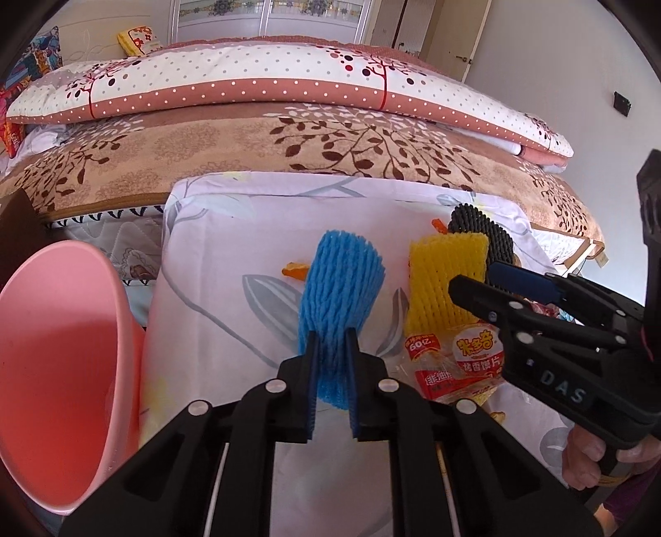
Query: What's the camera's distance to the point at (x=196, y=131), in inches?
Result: 11.5 inches
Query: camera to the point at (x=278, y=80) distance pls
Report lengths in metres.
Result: 0.353 metres
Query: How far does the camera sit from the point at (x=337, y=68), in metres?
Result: 0.361 metres
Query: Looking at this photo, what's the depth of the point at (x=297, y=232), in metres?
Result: 0.221 metres
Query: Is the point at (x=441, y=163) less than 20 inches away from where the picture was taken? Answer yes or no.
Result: yes
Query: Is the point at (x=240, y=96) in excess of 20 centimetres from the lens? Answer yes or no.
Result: yes
